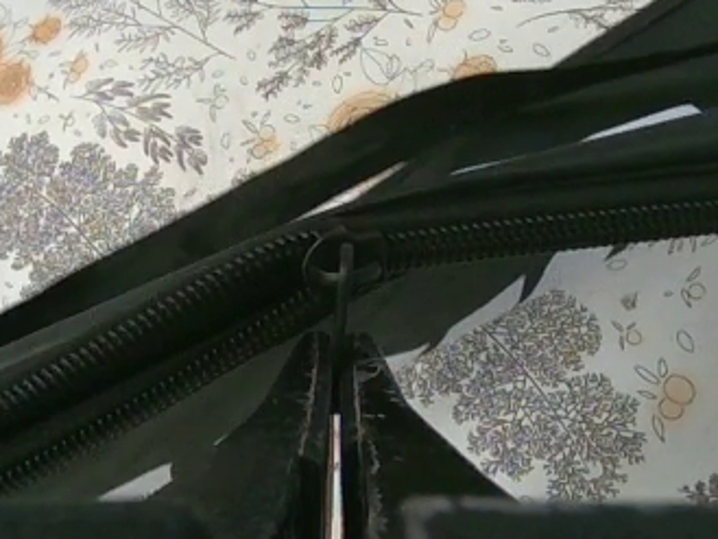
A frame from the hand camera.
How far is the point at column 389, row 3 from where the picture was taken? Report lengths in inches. about 16.4 in
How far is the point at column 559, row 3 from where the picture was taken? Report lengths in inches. about 15.0 in
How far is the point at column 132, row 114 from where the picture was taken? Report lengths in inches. about 17.9 in
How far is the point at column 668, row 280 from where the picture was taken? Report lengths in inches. about 12.6 in
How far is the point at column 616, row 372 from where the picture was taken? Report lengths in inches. about 12.5 in
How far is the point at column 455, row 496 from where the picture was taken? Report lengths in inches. about 3.1 in
